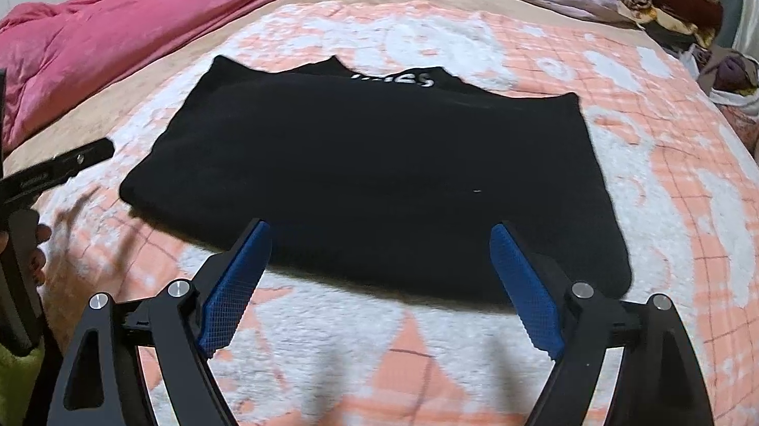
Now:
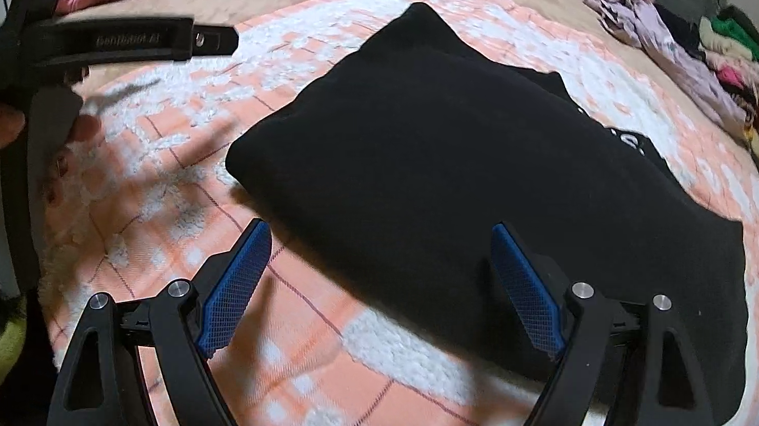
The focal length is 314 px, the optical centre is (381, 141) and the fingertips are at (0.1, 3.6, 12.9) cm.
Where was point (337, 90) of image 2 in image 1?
[173, 136]
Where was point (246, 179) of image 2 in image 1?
[134, 205]
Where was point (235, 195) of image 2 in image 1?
[132, 215]
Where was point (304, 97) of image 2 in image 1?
[154, 148]
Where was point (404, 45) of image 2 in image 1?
[211, 90]
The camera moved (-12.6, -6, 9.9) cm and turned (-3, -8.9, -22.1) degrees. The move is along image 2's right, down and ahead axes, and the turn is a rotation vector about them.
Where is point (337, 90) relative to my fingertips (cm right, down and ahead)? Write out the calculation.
In image 1: (173, 136)
Lens distortion: too large to triangulate
Estimated depth: about 19.1 cm
Right of the camera: about -2.8 cm
Down from the camera: about -3.2 cm
From the fingertips = (right, down, depth) - fingertips = (-2.8, -3.2, 19.1) - (0.1, 3.6, 12.9) = (-2.9, -6.8, 6.2) cm
Between the fingers? no
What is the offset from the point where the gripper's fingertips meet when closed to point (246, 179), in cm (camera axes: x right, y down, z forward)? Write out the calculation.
In image 1: (134, 205)
Lens distortion: too large to triangulate
Estimated depth: about 14.5 cm
Right of the camera: about -6.7 cm
Down from the camera: about 1.9 cm
From the fingertips = (right, down, depth) - fingertips = (-6.7, 1.9, 14.5) - (0.1, 3.6, 12.9) = (-6.8, -1.7, 1.6) cm
Between the fingers? no
